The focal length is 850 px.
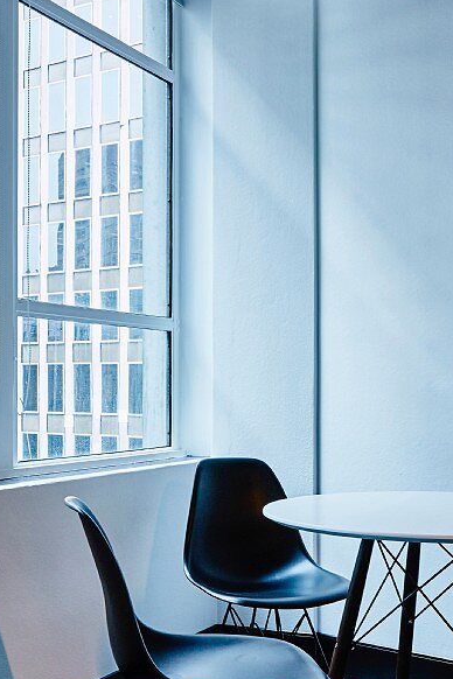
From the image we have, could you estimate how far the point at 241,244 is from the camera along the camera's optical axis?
4.08 m

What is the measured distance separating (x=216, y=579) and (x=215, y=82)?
237 cm

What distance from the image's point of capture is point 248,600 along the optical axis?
2.98 metres

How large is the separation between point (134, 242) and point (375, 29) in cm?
145

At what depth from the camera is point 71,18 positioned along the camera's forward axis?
3632 mm

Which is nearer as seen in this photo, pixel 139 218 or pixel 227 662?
pixel 227 662

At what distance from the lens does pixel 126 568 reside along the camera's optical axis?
11.5ft

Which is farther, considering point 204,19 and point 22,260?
point 204,19

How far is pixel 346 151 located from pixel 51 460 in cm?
186

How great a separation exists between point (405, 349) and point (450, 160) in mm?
810

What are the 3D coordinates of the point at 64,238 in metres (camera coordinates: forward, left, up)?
(3.64, 0.67, 0.42)

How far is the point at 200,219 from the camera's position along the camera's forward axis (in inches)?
167

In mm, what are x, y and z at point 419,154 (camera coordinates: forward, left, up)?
(3604, -825, 787)

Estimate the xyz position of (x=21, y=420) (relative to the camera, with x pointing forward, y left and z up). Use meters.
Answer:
(3.31, 0.78, -0.31)

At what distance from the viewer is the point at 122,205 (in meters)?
4.01

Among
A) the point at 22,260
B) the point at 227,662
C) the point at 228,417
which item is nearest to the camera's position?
the point at 227,662

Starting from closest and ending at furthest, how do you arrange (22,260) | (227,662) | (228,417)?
(227,662) < (22,260) < (228,417)

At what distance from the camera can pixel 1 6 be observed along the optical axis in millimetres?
3234

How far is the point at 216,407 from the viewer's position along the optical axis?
4135 mm

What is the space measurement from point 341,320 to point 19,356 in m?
1.40

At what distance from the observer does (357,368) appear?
3746mm

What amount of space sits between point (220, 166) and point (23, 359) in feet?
4.69

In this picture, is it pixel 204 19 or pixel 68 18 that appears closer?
pixel 68 18
